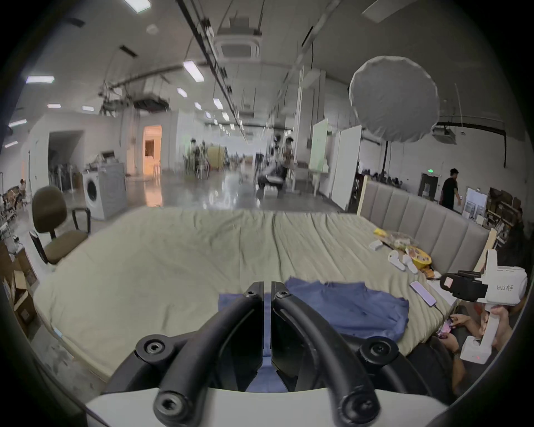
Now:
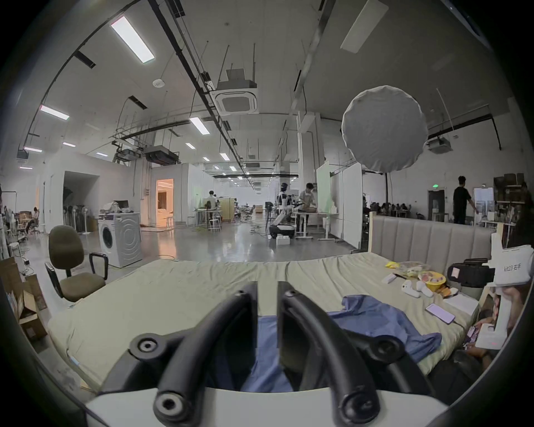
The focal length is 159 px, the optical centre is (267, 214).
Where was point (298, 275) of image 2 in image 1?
[285, 226]
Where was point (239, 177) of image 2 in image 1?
[232, 126]
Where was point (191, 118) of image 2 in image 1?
[185, 63]
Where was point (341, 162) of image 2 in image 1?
[339, 124]
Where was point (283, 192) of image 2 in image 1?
[275, 144]
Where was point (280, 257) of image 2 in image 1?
[266, 207]
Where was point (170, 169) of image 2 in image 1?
[159, 117]
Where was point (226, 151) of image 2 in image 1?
[220, 97]
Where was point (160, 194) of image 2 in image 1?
[148, 143]
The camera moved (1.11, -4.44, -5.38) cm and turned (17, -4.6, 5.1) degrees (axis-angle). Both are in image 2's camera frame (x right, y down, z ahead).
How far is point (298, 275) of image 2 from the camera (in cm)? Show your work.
Same point in image 1: (285, 226)
Lens distortion: small
With the camera's turn undone = (285, 226) rotated by (-17, 4.6, -5.1) degrees = (303, 274)
Shift in x = 303 − 298 = 5 px, too small to triangulate
Depth by eye ≈ 93.4 cm
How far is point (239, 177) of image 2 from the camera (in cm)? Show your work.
Same point in image 1: (232, 126)
Lens distortion: too large to triangulate
Depth by eye ≈ 782.4 cm
